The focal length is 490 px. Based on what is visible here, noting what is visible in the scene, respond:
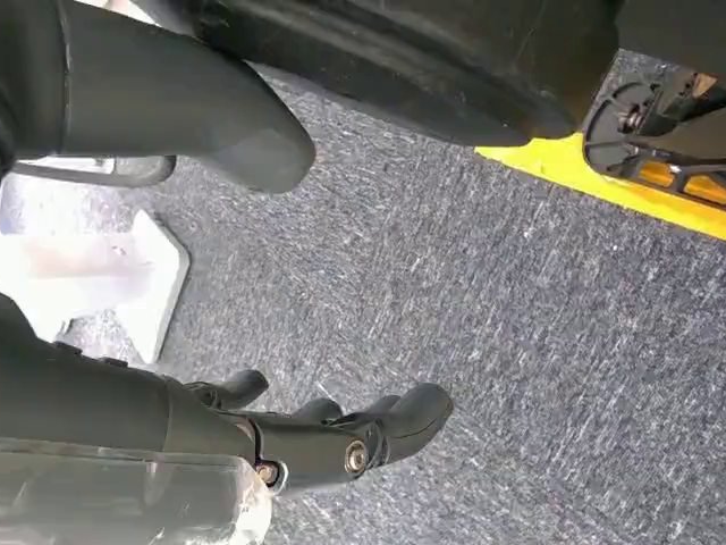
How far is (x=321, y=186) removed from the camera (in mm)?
923

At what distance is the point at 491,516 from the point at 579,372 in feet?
0.781

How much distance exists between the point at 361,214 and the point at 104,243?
82.8 centimetres

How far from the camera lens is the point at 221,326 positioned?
1.131 metres

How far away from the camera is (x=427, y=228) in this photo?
2.528 feet

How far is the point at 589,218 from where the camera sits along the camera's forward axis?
2.037 ft

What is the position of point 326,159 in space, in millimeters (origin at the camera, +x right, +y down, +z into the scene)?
(-71, -211, 916)

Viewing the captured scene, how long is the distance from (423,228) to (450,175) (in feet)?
0.294

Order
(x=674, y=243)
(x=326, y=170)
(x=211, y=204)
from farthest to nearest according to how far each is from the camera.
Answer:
(x=211, y=204) → (x=326, y=170) → (x=674, y=243)

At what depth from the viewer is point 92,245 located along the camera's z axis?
1.258m

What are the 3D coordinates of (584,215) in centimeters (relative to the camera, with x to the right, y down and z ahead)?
(26.8, -7.0, 62.3)

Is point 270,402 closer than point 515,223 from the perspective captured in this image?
No

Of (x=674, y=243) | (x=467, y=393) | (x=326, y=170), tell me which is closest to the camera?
(x=674, y=243)

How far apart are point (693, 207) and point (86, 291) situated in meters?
1.238

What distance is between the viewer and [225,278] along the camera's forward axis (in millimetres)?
1124

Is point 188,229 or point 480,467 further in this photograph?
point 188,229

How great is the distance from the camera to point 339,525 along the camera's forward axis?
2.880 feet

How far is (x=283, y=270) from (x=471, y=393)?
45.5 cm

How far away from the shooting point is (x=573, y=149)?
638mm

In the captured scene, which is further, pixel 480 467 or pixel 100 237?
pixel 100 237

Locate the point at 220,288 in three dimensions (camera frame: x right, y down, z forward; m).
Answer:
(-0.337, 0.039, 1.132)

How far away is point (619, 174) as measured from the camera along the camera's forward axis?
1.909ft

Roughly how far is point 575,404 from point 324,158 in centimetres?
58.2
